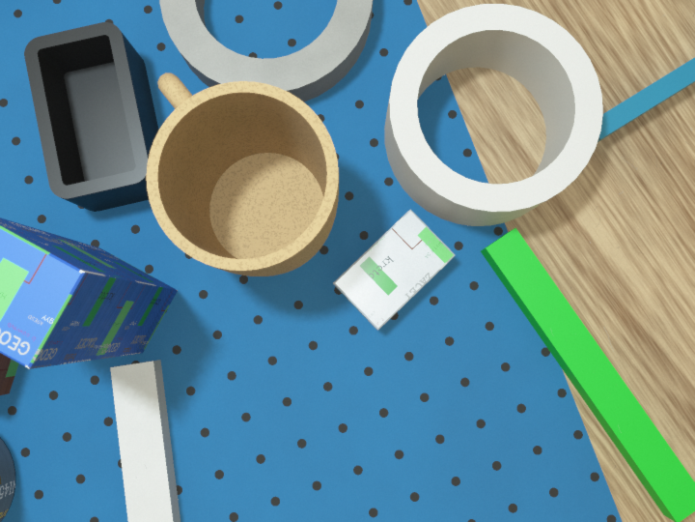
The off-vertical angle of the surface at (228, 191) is 90°.
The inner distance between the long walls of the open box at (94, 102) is 37 mm.
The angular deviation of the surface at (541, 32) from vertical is 90°.
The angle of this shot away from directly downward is 5°.
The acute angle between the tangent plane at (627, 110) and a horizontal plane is 0°.
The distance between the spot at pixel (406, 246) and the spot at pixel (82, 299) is 165 mm.
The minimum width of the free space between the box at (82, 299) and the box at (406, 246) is 84 mm.
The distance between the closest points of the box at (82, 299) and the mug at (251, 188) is 25 mm.
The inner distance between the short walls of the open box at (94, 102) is 71 mm.
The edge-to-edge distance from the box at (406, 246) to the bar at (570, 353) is 16 mm.
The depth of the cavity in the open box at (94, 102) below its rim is 32 mm.
